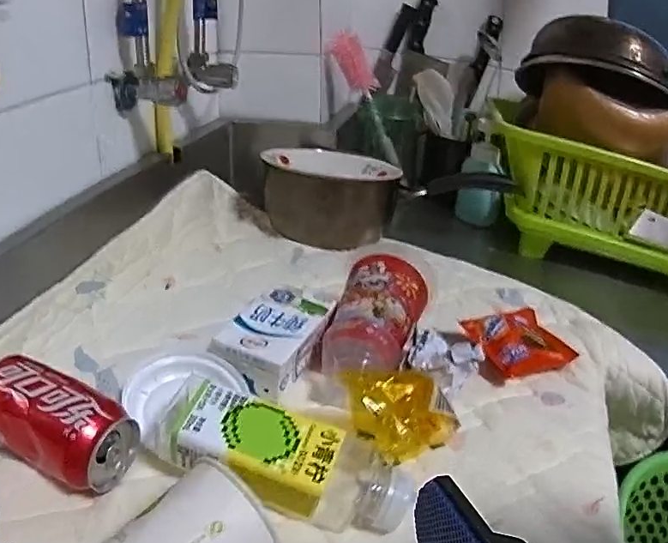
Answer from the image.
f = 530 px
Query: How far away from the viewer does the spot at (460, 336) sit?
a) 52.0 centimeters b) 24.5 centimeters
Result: a
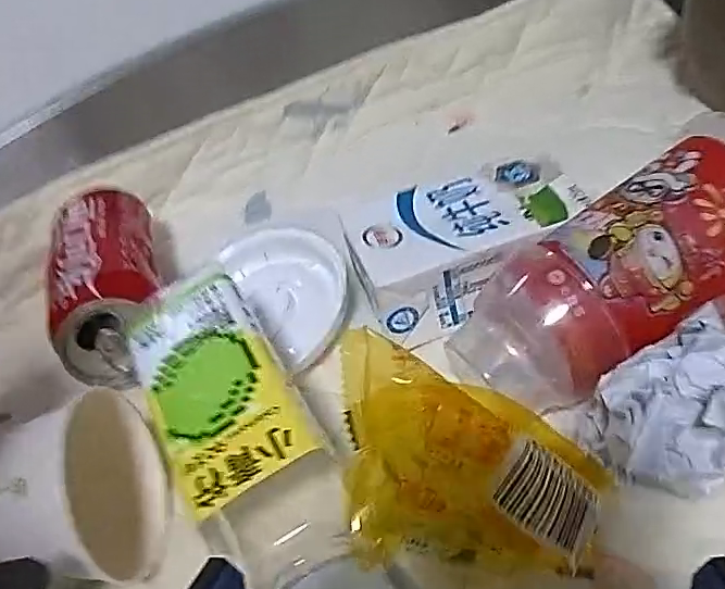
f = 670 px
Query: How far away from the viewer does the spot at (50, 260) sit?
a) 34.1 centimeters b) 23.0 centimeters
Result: a
